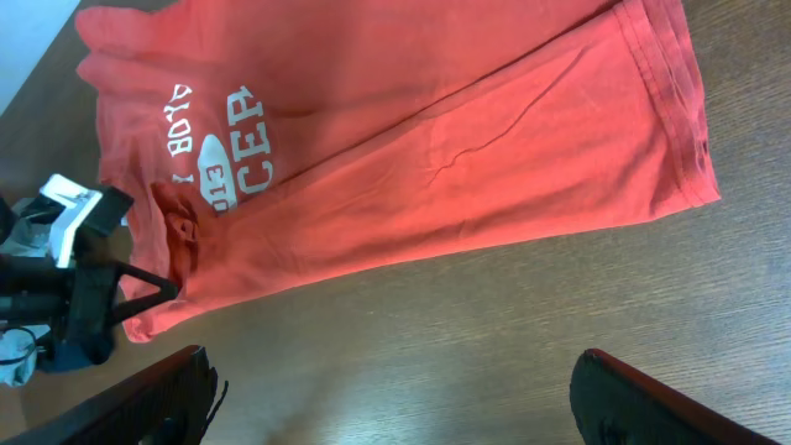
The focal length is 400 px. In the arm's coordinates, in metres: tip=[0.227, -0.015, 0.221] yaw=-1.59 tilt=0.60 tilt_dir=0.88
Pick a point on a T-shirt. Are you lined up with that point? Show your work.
T-shirt: at (344, 136)
Going straight down, the gripper lands at: (541, 249)
Offset right in the image ≈ -0.176 m
Offset up in the image ≈ 0.094 m
Image right, in the arm's axes = (cos(yaw), sin(yaw)) = (cos(-1.59), sin(-1.59)) = (-0.019, -1.000)
Image up, in the arm's axes = (-sin(yaw), cos(yaw)) = (1.000, -0.019)
Move = offset right × image right + offset up × image up = -0.176 × (-0.019, -1.000) + 0.094 × (1.000, -0.019) = (0.097, 0.174) m
Goal = tip + move = (0.227, -0.015) + (0.097, 0.174) = (0.324, 0.159) m
Length of the move = √(0.097² + 0.174²) = 0.199 m
Lined up (within 0.02 m)? 0.199 ≥ 0.02, so no
